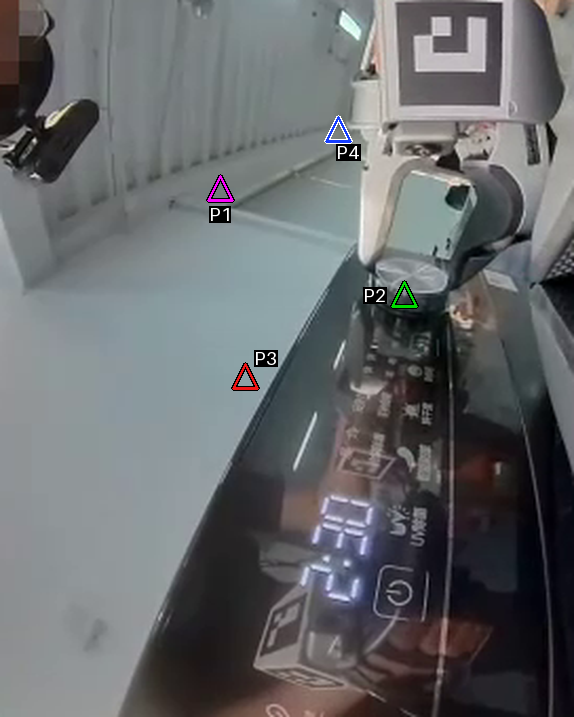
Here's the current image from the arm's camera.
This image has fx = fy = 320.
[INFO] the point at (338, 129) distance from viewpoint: 4.56 metres
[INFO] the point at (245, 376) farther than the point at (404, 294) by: 0.97 metres
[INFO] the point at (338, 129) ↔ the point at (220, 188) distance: 3.48 metres
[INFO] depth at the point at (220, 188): 2.55 metres
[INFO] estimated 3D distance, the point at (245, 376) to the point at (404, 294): 1.00 metres
